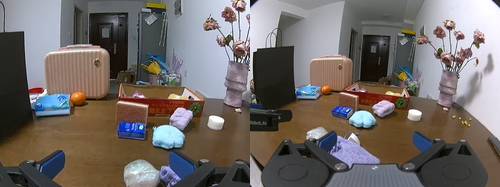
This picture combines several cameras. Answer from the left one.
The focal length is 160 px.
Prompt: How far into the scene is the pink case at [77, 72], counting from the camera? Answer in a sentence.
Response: The camera is 70.1 centimeters from the pink case at [77, 72].

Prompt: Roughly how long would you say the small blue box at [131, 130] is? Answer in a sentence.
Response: It measures roughly 7.5 centimeters.

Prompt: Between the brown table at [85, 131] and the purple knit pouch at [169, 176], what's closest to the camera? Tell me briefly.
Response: The purple knit pouch, I think.

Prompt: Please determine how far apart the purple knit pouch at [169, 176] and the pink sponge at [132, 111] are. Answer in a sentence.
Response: They're about 26.8 centimeters apart.

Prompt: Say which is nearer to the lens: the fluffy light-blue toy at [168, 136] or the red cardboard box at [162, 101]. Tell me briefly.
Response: the fluffy light-blue toy

